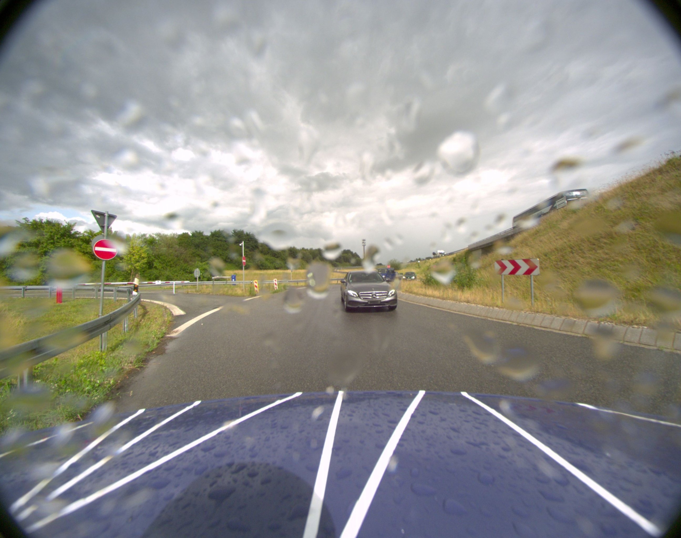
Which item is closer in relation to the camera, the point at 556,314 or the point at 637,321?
the point at 637,321

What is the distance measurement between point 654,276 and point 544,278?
9.57 ft

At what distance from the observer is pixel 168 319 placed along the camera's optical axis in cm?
791

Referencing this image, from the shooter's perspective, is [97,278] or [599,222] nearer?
[599,222]

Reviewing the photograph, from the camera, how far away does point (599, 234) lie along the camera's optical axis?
1020 centimetres

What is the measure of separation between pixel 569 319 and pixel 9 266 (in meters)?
50.0

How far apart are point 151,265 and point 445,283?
3875 cm

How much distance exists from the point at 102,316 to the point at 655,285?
723 inches

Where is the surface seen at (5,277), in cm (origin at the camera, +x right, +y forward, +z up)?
(-3895, 2768, -69)

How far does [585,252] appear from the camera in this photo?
9864mm

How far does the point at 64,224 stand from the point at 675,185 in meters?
53.5

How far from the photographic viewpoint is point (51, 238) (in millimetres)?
29799

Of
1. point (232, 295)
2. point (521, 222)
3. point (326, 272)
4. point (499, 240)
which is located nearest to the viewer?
point (232, 295)

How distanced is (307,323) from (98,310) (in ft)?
33.2

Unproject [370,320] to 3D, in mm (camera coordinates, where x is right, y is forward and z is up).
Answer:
(930, 7671, -1569)

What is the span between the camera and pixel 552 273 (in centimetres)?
1009

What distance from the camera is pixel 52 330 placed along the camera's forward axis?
7.45m

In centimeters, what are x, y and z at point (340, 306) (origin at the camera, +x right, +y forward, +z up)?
(-8, 1051, -153)

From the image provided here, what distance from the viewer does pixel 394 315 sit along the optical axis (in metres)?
8.20

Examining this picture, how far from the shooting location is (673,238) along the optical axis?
803cm

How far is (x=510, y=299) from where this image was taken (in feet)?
32.2

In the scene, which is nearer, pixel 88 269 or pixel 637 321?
pixel 637 321

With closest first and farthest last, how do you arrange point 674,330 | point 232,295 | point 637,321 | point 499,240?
point 674,330 → point 637,321 → point 232,295 → point 499,240
